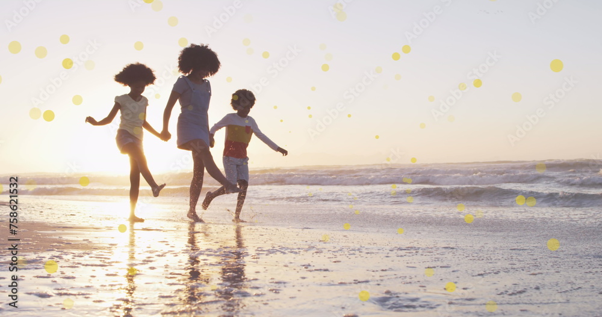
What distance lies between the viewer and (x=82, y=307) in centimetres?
178

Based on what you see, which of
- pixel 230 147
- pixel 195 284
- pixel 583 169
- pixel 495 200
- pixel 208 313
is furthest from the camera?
pixel 583 169

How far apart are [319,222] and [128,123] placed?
2588 millimetres

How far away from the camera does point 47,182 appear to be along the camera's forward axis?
27.0 meters

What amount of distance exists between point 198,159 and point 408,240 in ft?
8.90

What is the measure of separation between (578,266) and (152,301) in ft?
8.31

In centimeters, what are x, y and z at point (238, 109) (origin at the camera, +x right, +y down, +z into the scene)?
(-83, -65, 618)

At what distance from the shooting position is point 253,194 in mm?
13359

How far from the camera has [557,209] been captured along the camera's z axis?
7672 mm

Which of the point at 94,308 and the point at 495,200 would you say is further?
the point at 495,200

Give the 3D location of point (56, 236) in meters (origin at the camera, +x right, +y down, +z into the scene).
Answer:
(-2.08, 0.66, 3.94)

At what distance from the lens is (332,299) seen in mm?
1969

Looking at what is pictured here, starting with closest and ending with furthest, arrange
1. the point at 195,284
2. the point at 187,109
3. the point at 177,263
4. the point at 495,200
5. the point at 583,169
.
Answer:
the point at 195,284
the point at 177,263
the point at 187,109
the point at 495,200
the point at 583,169

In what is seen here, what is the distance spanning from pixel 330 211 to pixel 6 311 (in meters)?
6.10

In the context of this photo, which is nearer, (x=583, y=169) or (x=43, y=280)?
(x=43, y=280)

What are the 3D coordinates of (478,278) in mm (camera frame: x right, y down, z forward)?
(938, 634, 2451)

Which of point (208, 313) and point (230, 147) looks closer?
point (208, 313)

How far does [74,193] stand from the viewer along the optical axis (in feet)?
53.9

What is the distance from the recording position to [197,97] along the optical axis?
5.07 metres

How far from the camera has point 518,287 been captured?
226 centimetres

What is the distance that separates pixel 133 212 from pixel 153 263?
2.94 meters

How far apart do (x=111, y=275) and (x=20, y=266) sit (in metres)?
0.62

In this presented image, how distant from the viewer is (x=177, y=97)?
16.4 feet
